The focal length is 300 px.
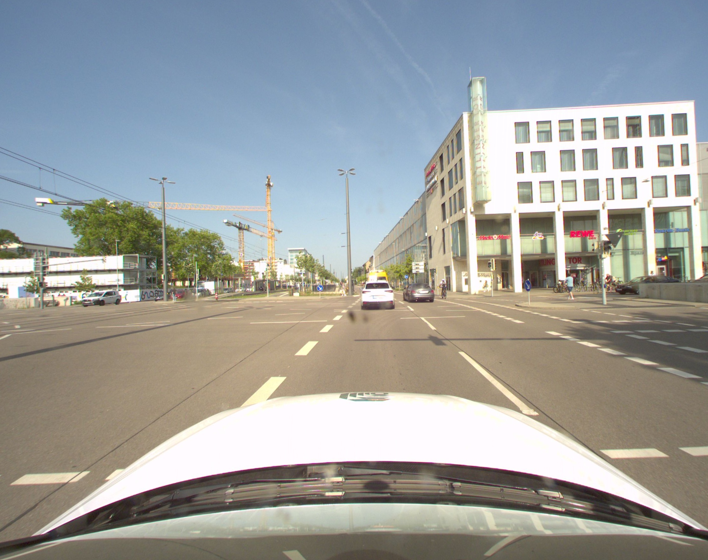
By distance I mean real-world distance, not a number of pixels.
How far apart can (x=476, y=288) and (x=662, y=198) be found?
23.6 metres

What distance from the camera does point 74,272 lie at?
56.8 m

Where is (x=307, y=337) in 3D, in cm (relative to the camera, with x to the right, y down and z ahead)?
(-127, 156, 831)

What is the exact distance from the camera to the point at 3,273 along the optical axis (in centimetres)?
5709

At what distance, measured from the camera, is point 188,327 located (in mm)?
10961

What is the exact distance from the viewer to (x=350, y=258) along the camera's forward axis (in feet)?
117

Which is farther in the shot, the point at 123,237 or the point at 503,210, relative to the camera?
the point at 123,237

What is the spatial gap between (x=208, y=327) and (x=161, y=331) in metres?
1.40

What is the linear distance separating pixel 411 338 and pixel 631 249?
44.5 meters

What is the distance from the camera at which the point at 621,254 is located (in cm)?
3695

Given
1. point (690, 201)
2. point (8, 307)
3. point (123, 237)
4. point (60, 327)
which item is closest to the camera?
point (60, 327)

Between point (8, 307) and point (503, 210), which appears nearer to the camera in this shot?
point (503, 210)

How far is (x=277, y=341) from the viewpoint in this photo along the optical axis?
314 inches

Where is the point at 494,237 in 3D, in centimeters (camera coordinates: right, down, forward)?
(1642, -482, 3449)

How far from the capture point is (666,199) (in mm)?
33579

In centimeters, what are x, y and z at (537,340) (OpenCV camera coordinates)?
(450, 146, 725)

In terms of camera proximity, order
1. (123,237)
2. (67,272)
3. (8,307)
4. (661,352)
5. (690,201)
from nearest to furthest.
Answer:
(661,352), (690,201), (8,307), (67,272), (123,237)

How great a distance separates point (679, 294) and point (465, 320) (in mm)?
12768

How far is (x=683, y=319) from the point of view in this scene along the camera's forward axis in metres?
9.79

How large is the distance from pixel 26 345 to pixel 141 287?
6008 centimetres

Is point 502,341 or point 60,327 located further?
point 60,327

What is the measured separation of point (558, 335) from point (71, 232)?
8765 centimetres

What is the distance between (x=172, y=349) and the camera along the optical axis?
23.1 feet
